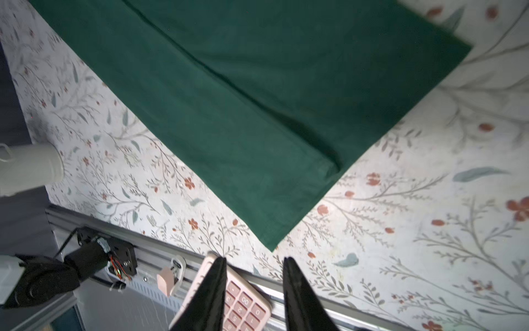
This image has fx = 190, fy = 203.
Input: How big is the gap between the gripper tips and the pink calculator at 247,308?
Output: 22 centimetres
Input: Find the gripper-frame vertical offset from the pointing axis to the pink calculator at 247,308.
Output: down by 20 centimetres
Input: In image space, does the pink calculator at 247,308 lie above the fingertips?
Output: no
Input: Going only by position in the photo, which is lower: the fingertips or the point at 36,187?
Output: the fingertips
